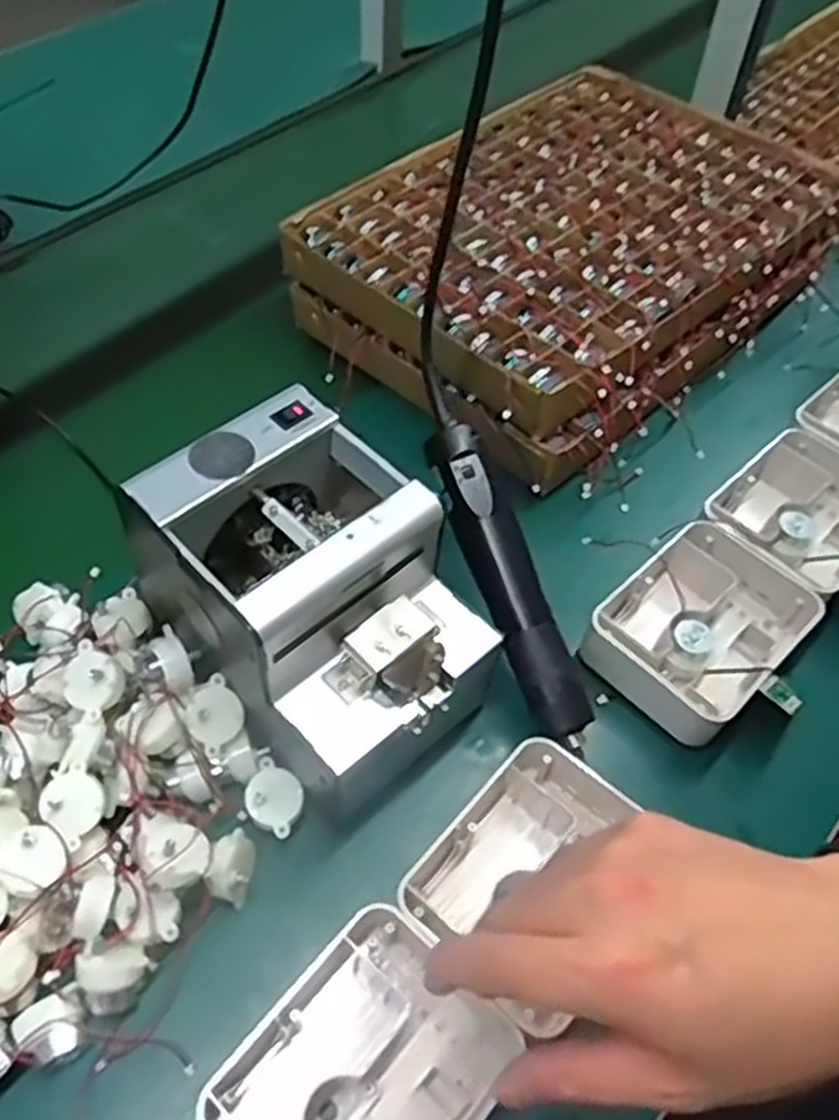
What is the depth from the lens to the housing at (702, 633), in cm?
54.6
